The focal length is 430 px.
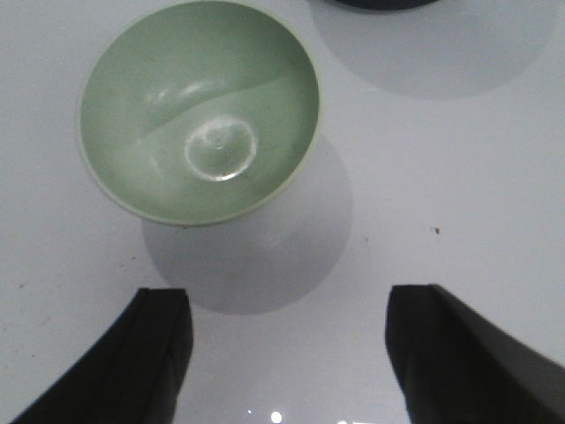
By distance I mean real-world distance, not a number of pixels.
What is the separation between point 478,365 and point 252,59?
0.807 ft

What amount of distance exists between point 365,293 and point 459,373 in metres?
0.18

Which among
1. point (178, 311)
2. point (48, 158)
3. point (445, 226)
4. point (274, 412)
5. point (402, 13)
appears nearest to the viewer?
point (178, 311)

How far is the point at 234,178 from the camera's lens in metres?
0.29

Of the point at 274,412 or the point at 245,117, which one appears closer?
the point at 274,412

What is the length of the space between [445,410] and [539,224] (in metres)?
0.23

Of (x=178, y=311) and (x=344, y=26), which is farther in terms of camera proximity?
(x=344, y=26)

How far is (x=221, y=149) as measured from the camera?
0.966 feet

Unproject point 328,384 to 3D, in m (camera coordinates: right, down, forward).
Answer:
(0.028, 0.104, 0.249)

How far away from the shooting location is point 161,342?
0.09 m

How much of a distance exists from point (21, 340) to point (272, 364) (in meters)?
0.15

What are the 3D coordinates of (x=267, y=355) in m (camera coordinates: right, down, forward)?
(-0.007, 0.090, 0.255)

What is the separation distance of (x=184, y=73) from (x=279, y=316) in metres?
0.17

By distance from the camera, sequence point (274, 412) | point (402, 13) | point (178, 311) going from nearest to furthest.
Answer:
1. point (178, 311)
2. point (274, 412)
3. point (402, 13)

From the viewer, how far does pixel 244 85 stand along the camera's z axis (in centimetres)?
30.2

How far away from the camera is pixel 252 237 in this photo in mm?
275

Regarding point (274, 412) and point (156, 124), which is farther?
point (156, 124)

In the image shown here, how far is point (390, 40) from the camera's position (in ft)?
1.02

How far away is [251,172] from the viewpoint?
0.941 feet

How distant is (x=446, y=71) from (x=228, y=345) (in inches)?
9.07

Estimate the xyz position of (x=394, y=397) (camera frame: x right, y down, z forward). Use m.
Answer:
(0.064, 0.110, 0.245)

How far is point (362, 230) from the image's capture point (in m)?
0.27

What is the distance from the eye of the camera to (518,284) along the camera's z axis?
0.26 m
